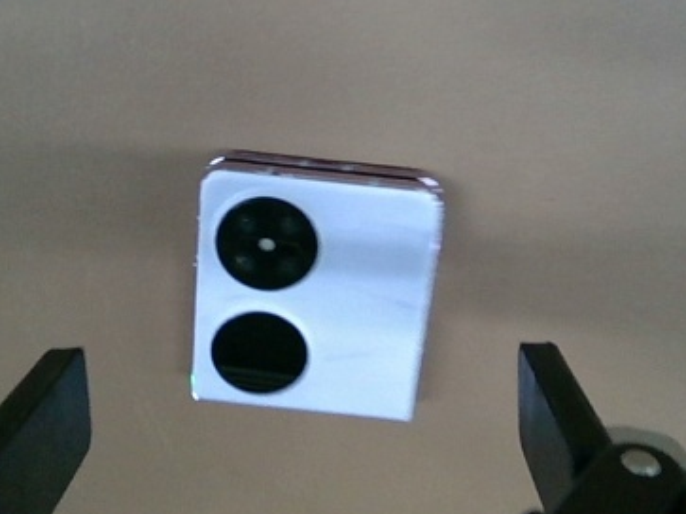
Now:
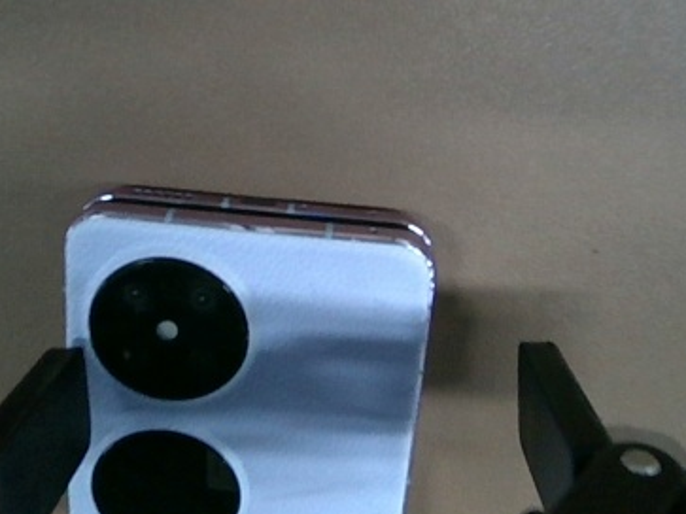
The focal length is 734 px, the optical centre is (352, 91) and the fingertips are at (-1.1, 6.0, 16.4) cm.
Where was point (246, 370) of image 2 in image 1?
[317, 272]
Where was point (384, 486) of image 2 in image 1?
[407, 352]
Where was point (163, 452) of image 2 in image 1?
[259, 325]
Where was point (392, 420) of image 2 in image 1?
[414, 309]
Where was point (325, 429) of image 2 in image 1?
[369, 313]
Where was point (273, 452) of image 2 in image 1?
[332, 327]
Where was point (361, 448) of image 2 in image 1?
[393, 327]
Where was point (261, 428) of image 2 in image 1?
[325, 311]
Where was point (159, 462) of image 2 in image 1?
[256, 331]
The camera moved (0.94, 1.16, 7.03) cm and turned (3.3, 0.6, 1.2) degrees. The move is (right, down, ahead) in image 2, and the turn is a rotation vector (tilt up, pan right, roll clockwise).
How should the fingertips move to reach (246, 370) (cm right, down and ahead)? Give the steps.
In image 1: (317, 272)
Lens distortion: small
Without the rotation = (317, 272) rotated by (-3.3, -0.6, -1.2) degrees = (313, 318)
Disparity in x = 313 − 246 = 67 px
Pixels from centre = 313 − 352 = -39 px
Depth = (focal length × move right − pixels from centre × move ahead) ÷ disparity = (734 × 0.94 − (-39) × 7.03) ÷ 67 = (689.96 − (-274.17)) ÷ 67 = 964.13 ÷ 67 = 14.4 cm
Right of the camera = (x − centre x) × depth ÷ focal length = (246 − 352) × 14.4 ÷ 734 = -2.1 cm
Down from the camera = (y − centre y) × depth ÷ focal length = (370 − 91) × 14.4 ÷ 734 = 5.5 cm
Offset = (right, down, depth) − fingertips = (-2.1, 5.5, 14.4) − (-1.1, 6.0, 16.4) = (-1.0, -0.5, -2.0) cm
Would the fingertips close on that exact spot? yes
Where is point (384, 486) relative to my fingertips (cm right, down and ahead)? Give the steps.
In image 1: (407, 352)
Lens distortion: small
Without the rotation = (407, 352) rotated by (-3.3, -0.6, -1.2) degrees = (406, 399)
Disparity in y = 399 − 486 = -87 px
Pixels from centre = 399 − 91 = 308 px
Depth = (focal length × move down − pixels from centre × move ahead) ÷ disparity = (734 × 1.16 − 308 × 7.03) ÷ (-87) = (851.44 − 2165.24) ÷ (-87) = -1313.8 ÷ (-87) = 15.1 cm
Right of the camera = (x − centre x) × depth ÷ focal length = (384 − 352) × 15.1 ÷ 734 = 0.7 cm
Down from the camera = (y − centre y) × depth ÷ focal length = (486 − 91) × 15.1 ÷ 734 = 8.1 cm
Offset = (right, down, depth) − fingertips = (0.7, 8.1, 15.1) − (-1.1, 6.0, 16.4) = (1.8, 2.1, -1.3) cm
Would the fingertips close on that exact spot? no
